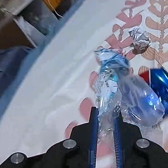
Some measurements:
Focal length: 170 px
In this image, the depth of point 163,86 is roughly 0.230 m.
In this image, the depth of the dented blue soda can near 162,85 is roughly 0.231 m.
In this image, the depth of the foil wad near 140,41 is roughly 0.386 m.
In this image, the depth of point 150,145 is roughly 0.076 m.
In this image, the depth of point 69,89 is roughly 0.391 m.
